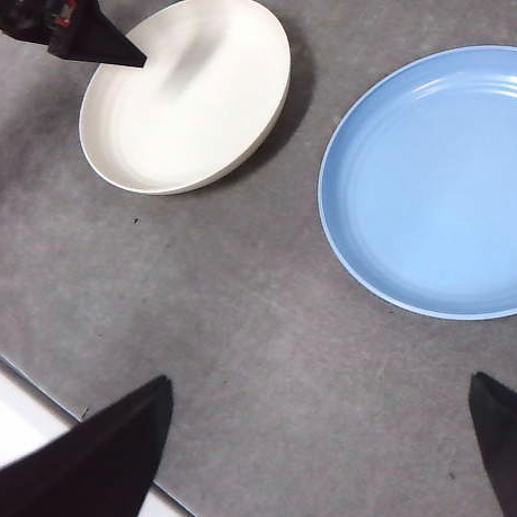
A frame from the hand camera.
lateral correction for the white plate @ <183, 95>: Left.
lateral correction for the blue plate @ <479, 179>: Right.
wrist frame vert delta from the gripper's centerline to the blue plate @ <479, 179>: 3 mm up.
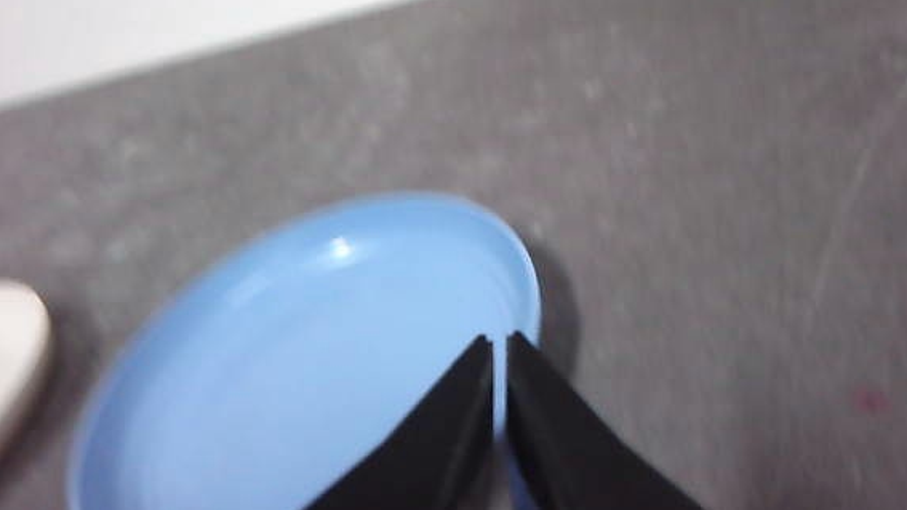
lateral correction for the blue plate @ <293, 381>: Left.
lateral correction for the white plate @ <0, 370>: Left.
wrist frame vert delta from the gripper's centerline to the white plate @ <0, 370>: 157 mm down.
